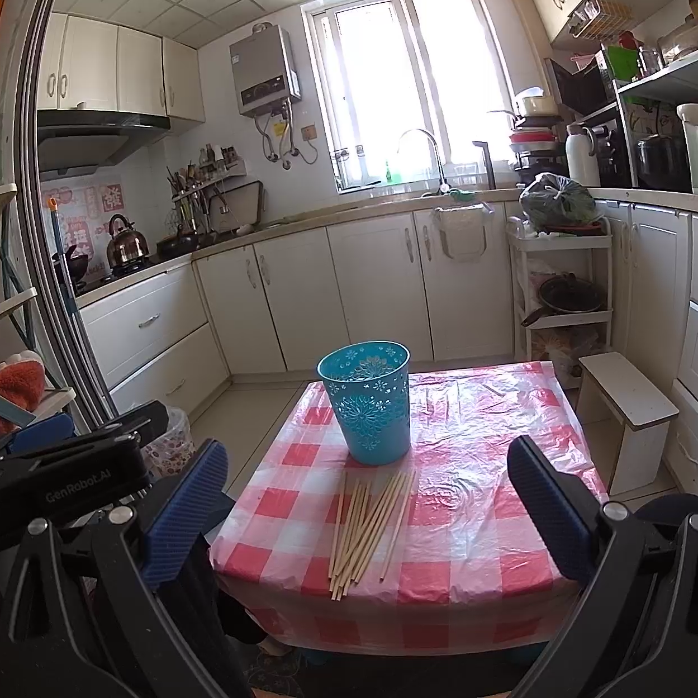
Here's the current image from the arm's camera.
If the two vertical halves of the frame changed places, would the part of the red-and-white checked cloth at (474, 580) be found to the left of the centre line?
yes
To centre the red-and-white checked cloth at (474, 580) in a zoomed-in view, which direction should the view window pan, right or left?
right
